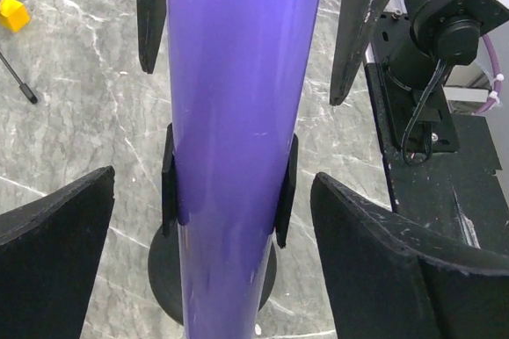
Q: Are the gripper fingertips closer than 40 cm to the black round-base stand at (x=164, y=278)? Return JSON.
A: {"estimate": true}
